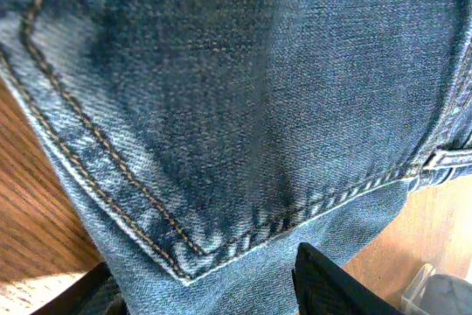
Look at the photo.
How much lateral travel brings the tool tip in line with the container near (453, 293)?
right: 29.0 cm
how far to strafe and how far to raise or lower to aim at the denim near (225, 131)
right: 0.3 cm / up: 4.9 cm
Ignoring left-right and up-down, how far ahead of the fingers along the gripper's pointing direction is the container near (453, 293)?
16.7 cm
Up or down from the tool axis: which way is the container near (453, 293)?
down
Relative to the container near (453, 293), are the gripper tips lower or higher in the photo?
higher
